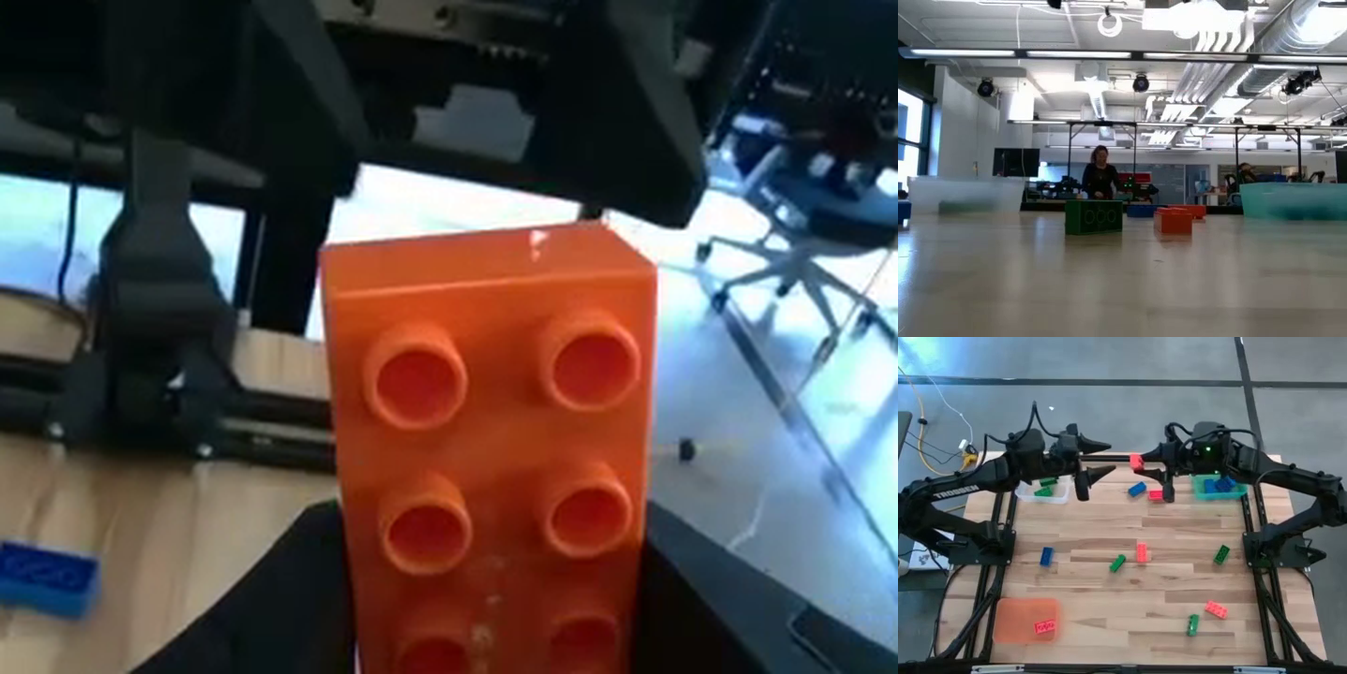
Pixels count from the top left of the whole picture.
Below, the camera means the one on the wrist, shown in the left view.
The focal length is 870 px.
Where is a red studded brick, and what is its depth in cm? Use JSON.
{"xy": [492, 530], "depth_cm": 9.0}
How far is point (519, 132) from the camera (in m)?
0.219
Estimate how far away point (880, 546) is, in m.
2.288
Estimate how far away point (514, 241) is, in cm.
9.0
